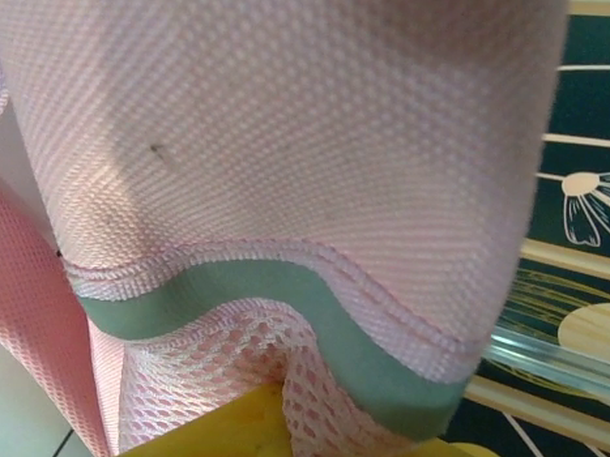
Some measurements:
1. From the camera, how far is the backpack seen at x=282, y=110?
It's about 0.056 m away.
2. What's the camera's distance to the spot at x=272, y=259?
0.069 m or so.
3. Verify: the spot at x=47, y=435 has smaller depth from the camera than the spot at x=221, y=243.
No.
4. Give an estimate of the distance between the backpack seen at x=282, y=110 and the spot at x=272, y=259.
It's about 0.021 m.
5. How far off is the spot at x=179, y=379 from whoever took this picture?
Roughly 0.082 m.
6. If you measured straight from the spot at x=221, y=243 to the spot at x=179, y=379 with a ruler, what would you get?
Close to 0.028 m.
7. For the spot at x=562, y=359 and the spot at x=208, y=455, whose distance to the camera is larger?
The farther one is the spot at x=562, y=359.
